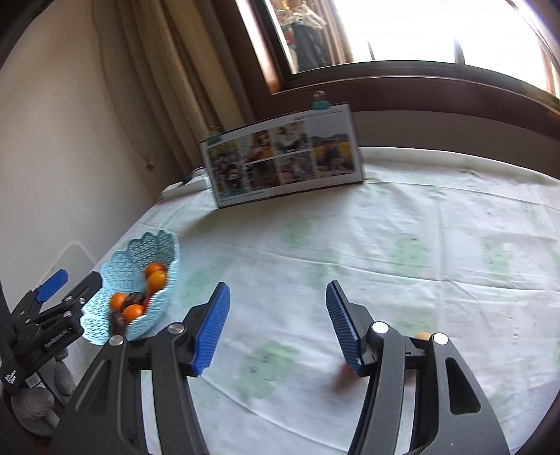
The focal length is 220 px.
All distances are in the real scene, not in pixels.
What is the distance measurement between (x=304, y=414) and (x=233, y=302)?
0.484 feet

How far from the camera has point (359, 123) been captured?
0.611 meters

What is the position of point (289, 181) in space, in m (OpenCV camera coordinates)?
(0.021, -0.090, 0.380)

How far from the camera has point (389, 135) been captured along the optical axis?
578mm

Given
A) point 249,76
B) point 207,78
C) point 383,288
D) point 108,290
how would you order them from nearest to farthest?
point 383,288
point 108,290
point 207,78
point 249,76

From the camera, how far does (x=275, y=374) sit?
158mm

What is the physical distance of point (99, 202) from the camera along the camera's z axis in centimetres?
63.7

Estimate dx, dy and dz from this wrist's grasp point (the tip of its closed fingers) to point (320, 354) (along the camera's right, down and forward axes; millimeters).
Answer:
(36, 70, 33)

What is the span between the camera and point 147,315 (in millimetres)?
187

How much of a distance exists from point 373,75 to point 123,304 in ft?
2.991

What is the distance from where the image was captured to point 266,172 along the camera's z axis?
383 millimetres

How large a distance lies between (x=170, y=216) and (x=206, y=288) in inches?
12.03

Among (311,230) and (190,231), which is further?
(190,231)

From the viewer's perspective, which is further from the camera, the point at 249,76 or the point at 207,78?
the point at 249,76

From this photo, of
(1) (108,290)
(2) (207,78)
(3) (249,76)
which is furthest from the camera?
(3) (249,76)

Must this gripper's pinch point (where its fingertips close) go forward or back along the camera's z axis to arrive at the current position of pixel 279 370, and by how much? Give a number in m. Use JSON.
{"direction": "forward", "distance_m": 0.031}

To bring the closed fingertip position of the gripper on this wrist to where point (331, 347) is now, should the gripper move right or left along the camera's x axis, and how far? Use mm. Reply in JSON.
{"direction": "right", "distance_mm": 46}

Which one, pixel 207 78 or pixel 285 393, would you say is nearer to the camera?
pixel 285 393

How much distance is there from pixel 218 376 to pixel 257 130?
0.372 metres

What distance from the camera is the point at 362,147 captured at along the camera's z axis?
1.314 feet

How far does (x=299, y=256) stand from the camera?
264 mm

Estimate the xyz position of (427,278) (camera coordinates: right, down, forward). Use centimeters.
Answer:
(15.4, 4.9, 17.9)

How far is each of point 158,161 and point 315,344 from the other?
0.980 m

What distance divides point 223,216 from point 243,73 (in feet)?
2.141

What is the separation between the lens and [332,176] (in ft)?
1.179

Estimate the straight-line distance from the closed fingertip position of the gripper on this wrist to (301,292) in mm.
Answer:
100

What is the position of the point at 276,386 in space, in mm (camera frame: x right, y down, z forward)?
(-1, 132, 149)
